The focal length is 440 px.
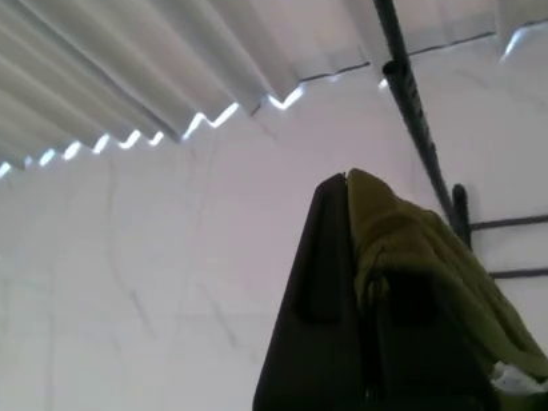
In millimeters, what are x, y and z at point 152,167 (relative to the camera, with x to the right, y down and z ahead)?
(-517, -165, 1912)

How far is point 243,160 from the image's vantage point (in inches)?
66.05

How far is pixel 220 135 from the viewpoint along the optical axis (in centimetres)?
179.1

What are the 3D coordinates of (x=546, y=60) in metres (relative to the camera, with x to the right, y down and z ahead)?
(0.840, -0.448, 1.250)

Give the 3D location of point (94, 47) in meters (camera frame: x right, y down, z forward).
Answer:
(-0.615, -0.546, 1.529)

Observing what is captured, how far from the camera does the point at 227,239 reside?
1553 millimetres

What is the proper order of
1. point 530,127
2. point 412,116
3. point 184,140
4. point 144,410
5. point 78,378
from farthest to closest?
point 184,140 → point 78,378 → point 144,410 → point 530,127 → point 412,116

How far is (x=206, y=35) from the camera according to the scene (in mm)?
1493

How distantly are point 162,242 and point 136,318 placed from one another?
0.954 ft

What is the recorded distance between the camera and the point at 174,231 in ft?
5.56

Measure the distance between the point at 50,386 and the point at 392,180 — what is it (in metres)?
1.43

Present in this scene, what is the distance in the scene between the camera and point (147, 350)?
1508mm

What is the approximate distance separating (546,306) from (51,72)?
72.21 inches

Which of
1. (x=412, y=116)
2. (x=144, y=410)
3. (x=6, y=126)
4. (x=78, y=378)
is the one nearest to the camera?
(x=412, y=116)

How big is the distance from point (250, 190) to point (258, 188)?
33mm

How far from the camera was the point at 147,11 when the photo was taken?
1415 millimetres

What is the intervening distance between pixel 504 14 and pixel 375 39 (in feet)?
1.30

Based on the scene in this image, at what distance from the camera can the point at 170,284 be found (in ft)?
5.22

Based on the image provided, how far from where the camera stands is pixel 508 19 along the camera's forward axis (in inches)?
49.44

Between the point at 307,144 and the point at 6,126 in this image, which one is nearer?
the point at 307,144

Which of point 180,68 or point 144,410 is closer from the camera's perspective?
point 144,410

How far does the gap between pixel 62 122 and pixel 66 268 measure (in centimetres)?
66.3

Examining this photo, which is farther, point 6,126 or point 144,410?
point 6,126
